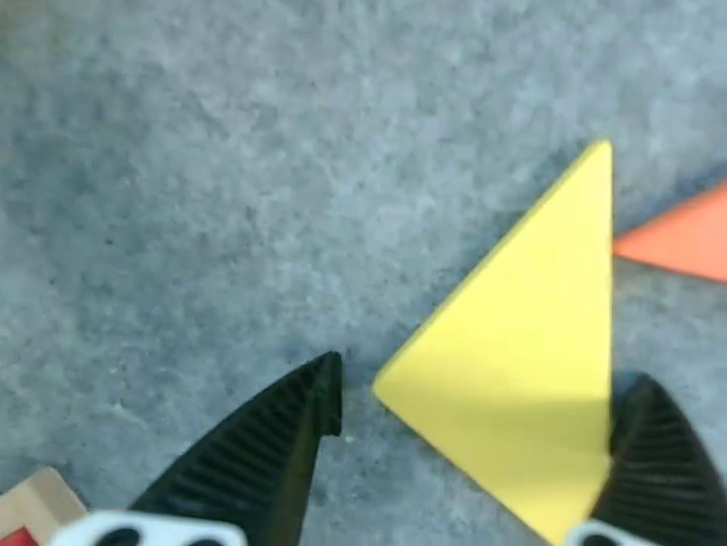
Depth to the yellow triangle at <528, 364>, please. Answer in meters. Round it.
Somewhere near 0.10m.
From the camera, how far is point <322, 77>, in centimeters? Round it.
Around 11cm.
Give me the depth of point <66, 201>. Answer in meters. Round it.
It's roughly 0.13m from the lens.
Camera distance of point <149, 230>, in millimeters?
Close to 123mm.
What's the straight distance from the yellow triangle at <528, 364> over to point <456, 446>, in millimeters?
It's about 25mm.
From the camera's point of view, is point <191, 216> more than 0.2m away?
no
